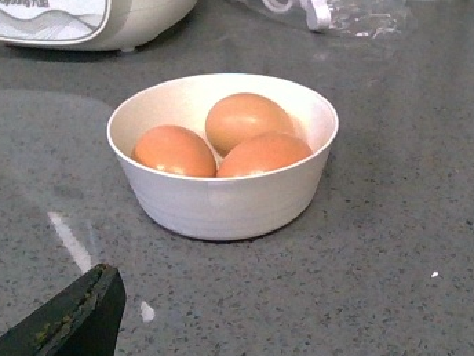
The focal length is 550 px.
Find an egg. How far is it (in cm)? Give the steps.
Pixel: (170, 148)
Edge pixels: (138, 140), (214, 159)
Apparent size = √((214 - 138)² + (159 - 140)²) = 78 px
True size ≈ 4.0 cm
Distance = focal length · true size / apparent size = 550 · 4.0 / 78 = 28.2 cm
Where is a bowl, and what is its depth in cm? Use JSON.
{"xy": [200, 207], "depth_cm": 24.9}
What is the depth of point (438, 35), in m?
0.566
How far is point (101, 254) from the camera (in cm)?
26.4
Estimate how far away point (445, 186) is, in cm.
32.2
